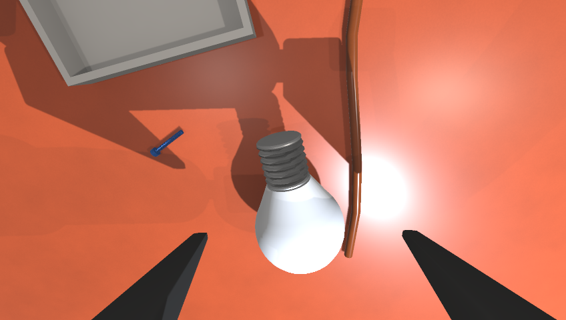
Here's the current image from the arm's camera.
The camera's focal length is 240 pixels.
Depth reading at the bulb in centimeters? No need to be exact. Leave out the unit. -> 12
Question for the scene: gripper goes 2 centimeters ahead in its facing direction — is the bolt still beyond it? (Y/N) -> Y
How far must the arm move sideways so the gripper is aligned with the bolt in centimeters? No need to be exact. Leave out the unit. Positive means right. -> -9
Give the two-axis move, ignoring depth, that centers the gripper on the bulb. (in centimeters) No need to be exact. Leave out the unit. Positive means right and down. -> (-1, -2)
The surface at (201, 65): nearer than 8 centimeters to the end effector's fingertips? (Y/N) -> N
To get the tool pointing straight at the surface at (33, 179), which way do I go and by how much in centimeters? No need to be exact. Leave out the unit. Use signs: + is right and down. -> (-19, -1)
Where does the surface at (144, 192) sit relative to the end effector, in its frame, along all three axes in centimeters? No need to be exact. Leave out the unit. Positive means right and down and forward. -> (-11, 0, 4)
End effector frame, image vertical: up or down toward the bolt? -> up
